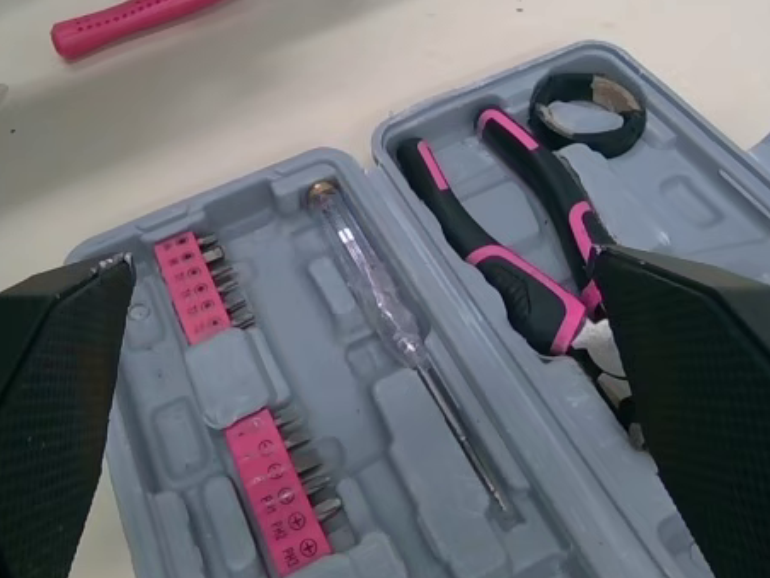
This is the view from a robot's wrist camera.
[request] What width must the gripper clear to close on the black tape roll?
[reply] Roughly 45 mm.
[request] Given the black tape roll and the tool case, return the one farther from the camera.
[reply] The black tape roll.
